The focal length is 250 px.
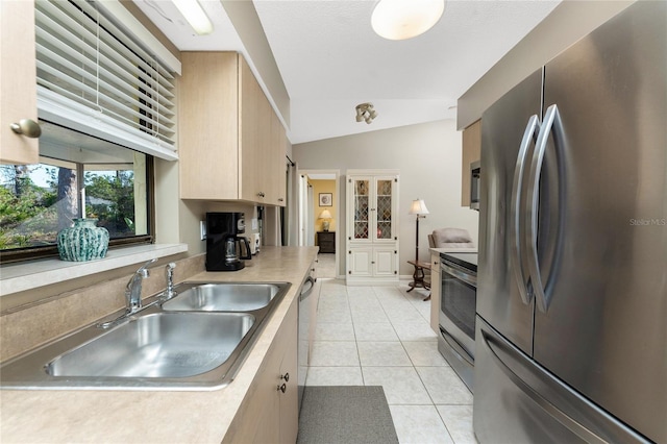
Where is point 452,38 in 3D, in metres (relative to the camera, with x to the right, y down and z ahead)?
(0.79, -1.22, 1.68)

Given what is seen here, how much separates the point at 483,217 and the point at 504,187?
0.26 metres

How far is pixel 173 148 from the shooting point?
1.32 metres

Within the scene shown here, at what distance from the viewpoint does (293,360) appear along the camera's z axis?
3.98 feet

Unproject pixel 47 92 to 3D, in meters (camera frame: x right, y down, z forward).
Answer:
(-0.81, -0.37, 0.72)

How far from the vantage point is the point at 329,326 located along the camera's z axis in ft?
9.29

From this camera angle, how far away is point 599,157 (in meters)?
0.70

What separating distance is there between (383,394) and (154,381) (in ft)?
5.40

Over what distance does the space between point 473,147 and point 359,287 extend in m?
2.93

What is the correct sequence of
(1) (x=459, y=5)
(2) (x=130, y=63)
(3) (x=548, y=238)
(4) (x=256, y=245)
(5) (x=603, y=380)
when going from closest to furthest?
(5) (x=603, y=380) → (3) (x=548, y=238) → (2) (x=130, y=63) → (1) (x=459, y=5) → (4) (x=256, y=245)

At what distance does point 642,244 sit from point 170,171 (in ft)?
5.95

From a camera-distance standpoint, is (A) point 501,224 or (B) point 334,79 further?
(B) point 334,79

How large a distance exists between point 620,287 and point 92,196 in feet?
5.84

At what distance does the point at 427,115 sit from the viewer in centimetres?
411

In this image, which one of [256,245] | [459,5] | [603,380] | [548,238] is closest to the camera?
[603,380]

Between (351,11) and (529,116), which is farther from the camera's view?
(351,11)

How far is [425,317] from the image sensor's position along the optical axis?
3121 millimetres

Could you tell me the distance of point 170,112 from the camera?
1302mm

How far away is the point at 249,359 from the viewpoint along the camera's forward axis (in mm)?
652

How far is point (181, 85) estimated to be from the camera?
1.35 meters

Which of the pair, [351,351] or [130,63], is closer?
[130,63]

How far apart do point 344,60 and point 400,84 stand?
639mm

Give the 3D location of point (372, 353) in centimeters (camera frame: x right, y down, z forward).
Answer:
(35, 119, 227)
